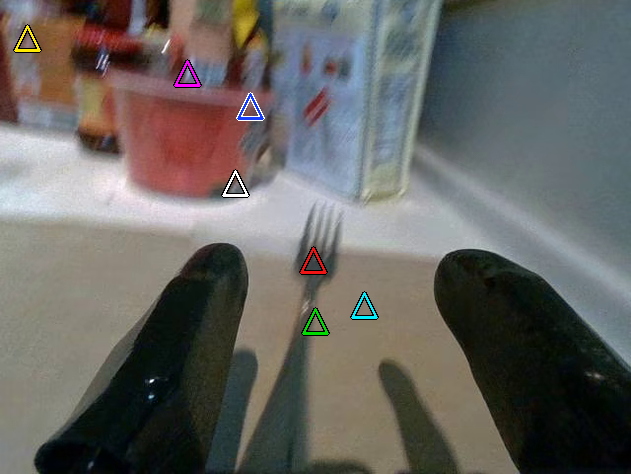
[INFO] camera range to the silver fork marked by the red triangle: 24.9 centimeters
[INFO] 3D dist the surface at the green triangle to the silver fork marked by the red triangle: 6.3 centimeters
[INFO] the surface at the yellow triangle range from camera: 37.7 centimeters
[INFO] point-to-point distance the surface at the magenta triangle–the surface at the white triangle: 9.6 centimeters
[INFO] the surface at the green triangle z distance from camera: 19.2 centimeters
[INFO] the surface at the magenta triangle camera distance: 32.0 centimeters
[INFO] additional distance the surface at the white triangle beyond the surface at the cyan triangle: 11.6 centimeters
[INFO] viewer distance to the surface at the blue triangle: 29.9 centimeters
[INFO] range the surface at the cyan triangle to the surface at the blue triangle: 17.7 centimeters
